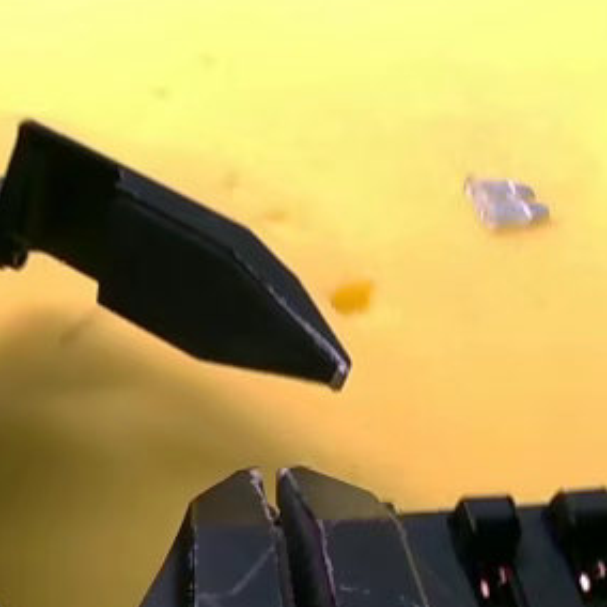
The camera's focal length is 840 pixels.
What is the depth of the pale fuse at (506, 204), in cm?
22.9
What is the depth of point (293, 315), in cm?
15.1
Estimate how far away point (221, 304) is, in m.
0.16
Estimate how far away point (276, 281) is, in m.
0.15
